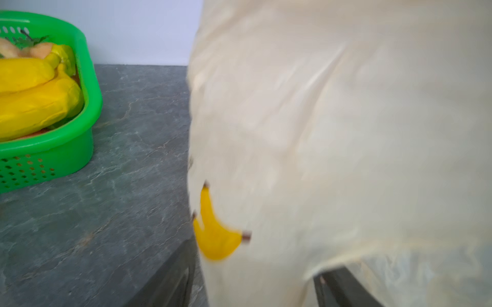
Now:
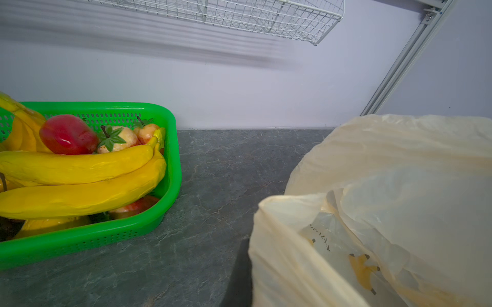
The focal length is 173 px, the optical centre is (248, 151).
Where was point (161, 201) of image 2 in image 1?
[73, 122]
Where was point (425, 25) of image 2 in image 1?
out of view
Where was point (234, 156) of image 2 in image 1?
[178, 92]
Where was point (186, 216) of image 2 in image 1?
[123, 153]
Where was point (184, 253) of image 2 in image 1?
[126, 187]
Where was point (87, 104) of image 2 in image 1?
out of view
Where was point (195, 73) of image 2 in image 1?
out of view
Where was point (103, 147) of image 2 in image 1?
out of view
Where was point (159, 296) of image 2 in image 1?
[100, 229]
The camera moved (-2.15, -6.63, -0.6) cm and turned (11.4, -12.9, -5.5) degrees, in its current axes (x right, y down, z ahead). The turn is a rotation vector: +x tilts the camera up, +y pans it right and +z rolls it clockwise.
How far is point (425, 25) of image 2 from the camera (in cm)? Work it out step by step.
Match in image 1: out of view, so can't triangulate
Estimated depth ≈ 51.6 cm
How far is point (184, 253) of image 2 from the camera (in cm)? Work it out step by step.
Match in image 1: (126, 187)
Lens distortion: small, but non-square pixels can throw off triangulation
Estimated depth ≈ 27.5 cm
